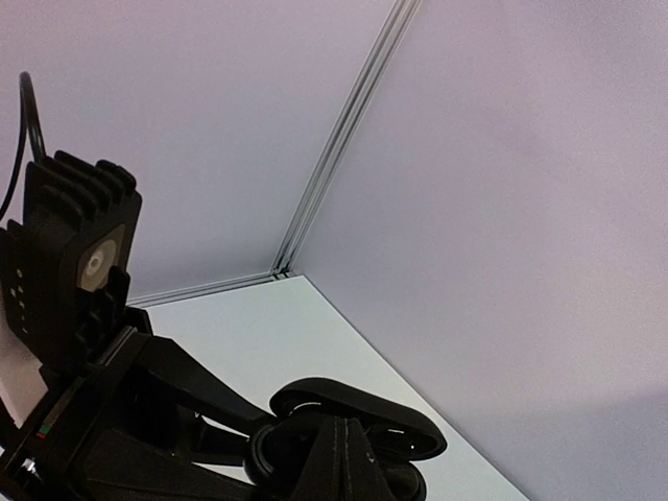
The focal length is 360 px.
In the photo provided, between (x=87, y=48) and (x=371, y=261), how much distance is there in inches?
24.00

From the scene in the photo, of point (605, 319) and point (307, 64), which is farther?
point (307, 64)

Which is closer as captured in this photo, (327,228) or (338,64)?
(338,64)

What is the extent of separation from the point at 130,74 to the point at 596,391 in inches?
32.84

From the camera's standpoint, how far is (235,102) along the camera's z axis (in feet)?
1.693

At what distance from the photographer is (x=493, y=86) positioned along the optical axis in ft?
1.684

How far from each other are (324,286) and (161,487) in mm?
726

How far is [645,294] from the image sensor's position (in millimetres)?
389

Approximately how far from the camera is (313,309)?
29.78 inches

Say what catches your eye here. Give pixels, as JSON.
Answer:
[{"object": "open case", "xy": [365, 416]}]

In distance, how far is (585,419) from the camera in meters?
0.453

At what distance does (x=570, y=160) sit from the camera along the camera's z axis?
45.0cm

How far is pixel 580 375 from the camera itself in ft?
1.512

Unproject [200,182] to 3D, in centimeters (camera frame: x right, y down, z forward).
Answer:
(-22.8, -11.4, 56.8)

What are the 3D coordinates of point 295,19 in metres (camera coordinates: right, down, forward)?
(-0.063, -0.364, 0.482)

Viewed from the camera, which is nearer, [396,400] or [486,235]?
[486,235]

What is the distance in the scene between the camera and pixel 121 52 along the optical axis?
34.3 centimetres

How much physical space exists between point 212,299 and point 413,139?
0.480 meters
